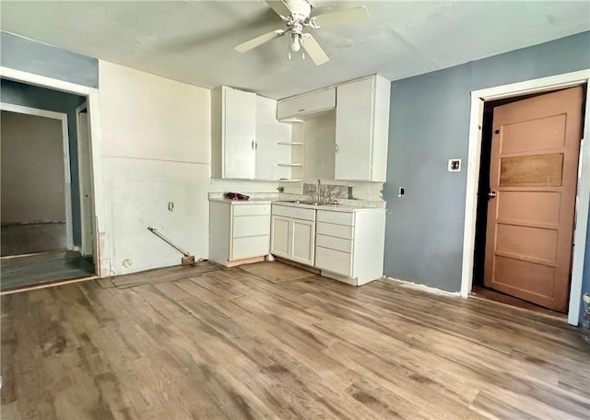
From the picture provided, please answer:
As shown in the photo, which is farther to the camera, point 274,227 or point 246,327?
point 274,227

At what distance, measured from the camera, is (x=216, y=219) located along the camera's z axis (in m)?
4.17

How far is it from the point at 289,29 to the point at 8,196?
834 centimetres

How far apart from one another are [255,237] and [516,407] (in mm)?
3267

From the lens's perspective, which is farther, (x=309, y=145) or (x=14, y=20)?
(x=309, y=145)

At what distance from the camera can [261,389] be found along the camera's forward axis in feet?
5.20

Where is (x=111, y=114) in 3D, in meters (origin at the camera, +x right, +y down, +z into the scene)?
(-2.15, -1.12, 3.36)

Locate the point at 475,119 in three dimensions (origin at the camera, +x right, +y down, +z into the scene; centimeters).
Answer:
(185, -93, 295)

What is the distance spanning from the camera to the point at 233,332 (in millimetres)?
2193

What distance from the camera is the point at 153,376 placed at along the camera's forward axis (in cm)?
167

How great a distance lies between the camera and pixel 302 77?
3.56 m

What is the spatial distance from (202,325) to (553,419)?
220 cm

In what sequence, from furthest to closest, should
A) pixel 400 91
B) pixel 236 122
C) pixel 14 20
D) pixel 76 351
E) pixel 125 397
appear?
pixel 236 122 → pixel 400 91 → pixel 14 20 → pixel 76 351 → pixel 125 397

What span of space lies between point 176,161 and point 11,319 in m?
2.32

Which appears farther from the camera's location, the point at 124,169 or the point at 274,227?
the point at 274,227

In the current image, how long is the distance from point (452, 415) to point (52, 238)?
263 inches

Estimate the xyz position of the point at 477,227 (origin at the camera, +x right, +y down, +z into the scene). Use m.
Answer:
(2.48, 0.24, 3.89)

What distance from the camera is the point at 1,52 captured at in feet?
8.77

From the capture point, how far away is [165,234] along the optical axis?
3.89 metres

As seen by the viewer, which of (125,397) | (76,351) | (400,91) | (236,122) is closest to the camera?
(125,397)

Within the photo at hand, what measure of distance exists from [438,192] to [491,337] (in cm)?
155

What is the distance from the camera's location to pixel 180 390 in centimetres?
156

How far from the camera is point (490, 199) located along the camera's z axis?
3.27m
